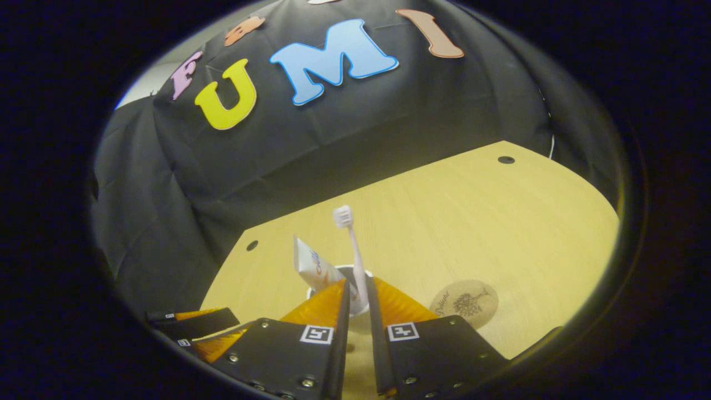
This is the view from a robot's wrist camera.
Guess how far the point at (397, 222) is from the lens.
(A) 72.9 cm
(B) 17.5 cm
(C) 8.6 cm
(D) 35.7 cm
D
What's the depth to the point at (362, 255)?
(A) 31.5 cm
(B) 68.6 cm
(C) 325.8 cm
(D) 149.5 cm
A
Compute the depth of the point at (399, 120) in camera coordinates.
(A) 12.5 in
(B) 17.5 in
B
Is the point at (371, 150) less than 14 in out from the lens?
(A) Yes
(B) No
B
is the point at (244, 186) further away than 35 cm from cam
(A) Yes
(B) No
A
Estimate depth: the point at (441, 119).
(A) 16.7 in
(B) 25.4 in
A
